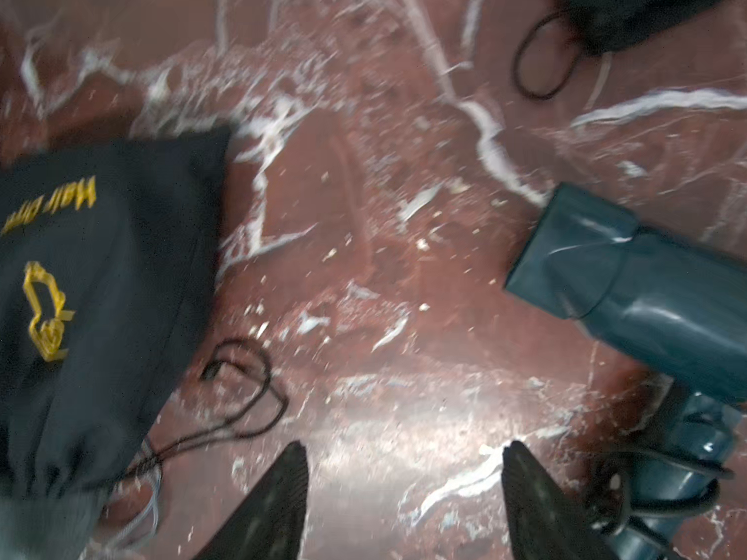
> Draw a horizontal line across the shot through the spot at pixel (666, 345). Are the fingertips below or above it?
below
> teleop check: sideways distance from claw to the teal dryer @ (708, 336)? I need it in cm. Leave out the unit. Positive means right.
13.7
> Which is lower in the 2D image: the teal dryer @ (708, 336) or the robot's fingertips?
the robot's fingertips
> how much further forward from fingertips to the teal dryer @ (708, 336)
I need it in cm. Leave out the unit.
6.1
